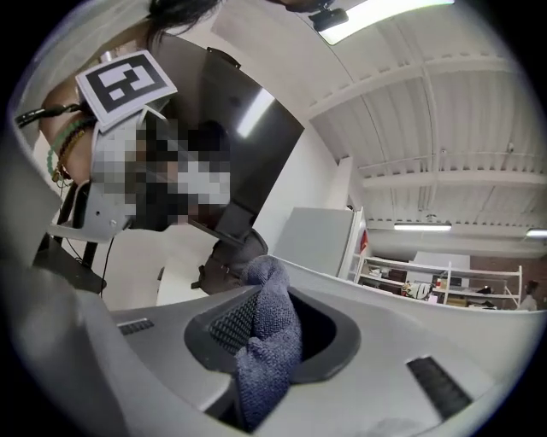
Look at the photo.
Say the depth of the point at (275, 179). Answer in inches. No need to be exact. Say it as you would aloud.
twenty inches

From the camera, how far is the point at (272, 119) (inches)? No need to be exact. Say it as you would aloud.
twenty inches

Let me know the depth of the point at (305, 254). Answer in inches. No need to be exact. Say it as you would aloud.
thirty-three inches

